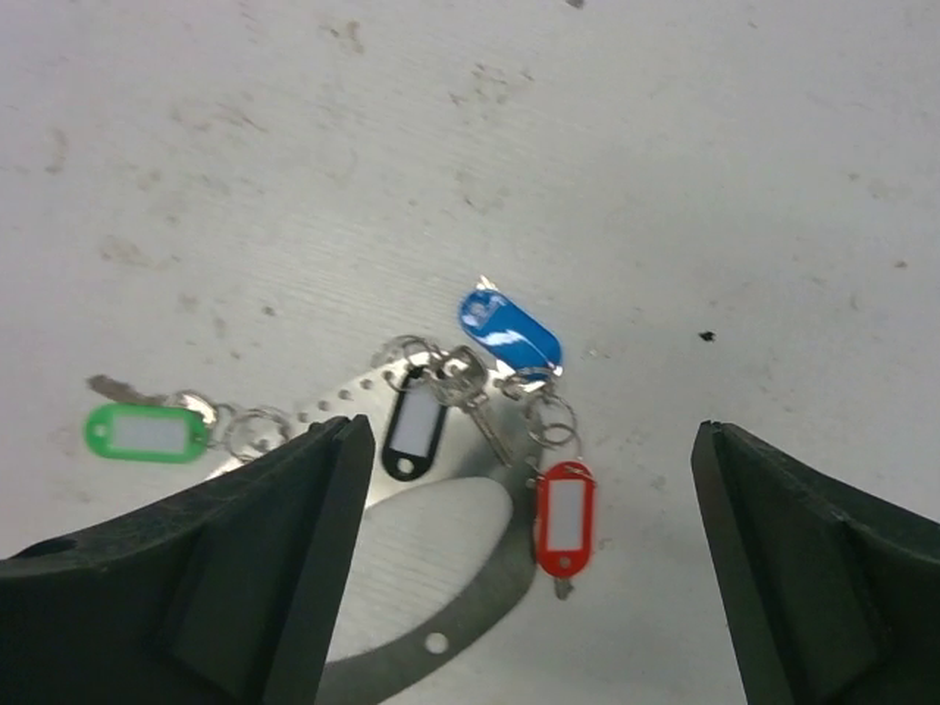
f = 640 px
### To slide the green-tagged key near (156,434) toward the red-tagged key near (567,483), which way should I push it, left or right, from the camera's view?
right

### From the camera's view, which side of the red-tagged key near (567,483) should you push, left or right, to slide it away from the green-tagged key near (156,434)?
left

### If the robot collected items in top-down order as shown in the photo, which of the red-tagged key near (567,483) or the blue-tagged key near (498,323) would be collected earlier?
the blue-tagged key

